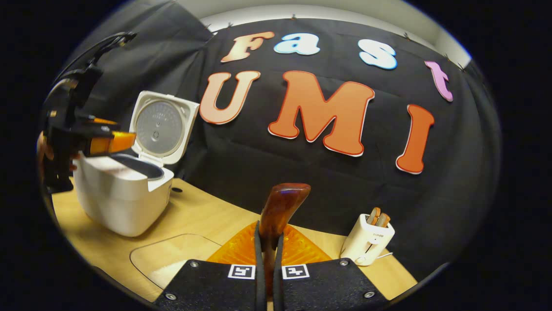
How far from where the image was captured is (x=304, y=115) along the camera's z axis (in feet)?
1.83

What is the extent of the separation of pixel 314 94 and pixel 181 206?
2.356 feet

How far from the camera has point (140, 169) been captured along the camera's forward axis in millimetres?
379

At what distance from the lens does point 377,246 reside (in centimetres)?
30.4

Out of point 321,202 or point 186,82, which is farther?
point 186,82

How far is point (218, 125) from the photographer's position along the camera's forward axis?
676 millimetres

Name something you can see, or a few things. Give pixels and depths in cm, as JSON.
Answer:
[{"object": "spoon", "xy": [279, 213], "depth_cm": 9.8}]

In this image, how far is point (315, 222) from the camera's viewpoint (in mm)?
576

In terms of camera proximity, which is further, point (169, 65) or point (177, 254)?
point (169, 65)

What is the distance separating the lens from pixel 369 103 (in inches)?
19.25

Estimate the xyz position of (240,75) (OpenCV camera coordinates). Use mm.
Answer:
(-165, -431, 640)

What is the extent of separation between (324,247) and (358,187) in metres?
0.28

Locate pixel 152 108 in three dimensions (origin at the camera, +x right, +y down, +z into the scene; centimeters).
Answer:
(-41.1, -17.9, 38.1)

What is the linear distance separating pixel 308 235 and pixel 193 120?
624 millimetres

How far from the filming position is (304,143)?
56.6 centimetres

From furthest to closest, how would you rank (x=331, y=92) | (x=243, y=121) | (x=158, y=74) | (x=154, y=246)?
(x=158, y=74) > (x=243, y=121) > (x=331, y=92) > (x=154, y=246)

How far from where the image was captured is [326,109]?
533 millimetres

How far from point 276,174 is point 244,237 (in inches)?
19.71
